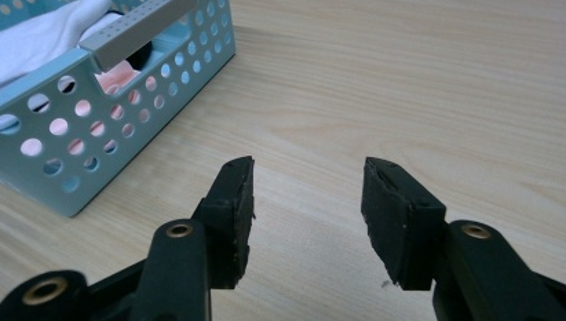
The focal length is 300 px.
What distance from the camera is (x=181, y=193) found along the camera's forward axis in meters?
0.18

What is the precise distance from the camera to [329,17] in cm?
31.4

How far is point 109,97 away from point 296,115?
0.12 metres

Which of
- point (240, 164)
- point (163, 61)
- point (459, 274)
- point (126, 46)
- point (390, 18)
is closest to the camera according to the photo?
point (459, 274)

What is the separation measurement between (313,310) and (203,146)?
12.5cm

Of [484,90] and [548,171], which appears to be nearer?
[548,171]

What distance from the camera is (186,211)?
17.4 centimetres

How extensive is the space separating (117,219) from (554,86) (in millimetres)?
320

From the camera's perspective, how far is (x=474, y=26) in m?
0.29

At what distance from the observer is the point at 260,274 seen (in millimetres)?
150

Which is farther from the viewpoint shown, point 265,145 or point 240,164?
point 265,145

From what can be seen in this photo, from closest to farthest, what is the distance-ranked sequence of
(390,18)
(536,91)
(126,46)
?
(126,46) → (536,91) → (390,18)

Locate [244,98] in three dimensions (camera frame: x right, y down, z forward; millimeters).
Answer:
(-31, -49, 237)

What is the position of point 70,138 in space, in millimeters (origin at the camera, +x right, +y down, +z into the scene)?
(-110, -11, 153)

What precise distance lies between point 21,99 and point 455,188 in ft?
0.72

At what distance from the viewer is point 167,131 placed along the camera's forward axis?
21.7 centimetres

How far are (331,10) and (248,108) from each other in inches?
6.82

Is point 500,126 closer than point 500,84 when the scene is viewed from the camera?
Yes

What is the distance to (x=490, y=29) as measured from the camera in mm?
283

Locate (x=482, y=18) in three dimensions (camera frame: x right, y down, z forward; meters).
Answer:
(0.198, -0.141, 0.295)

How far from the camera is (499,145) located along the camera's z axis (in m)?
0.19

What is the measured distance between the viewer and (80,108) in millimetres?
156

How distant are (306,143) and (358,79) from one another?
0.271 feet
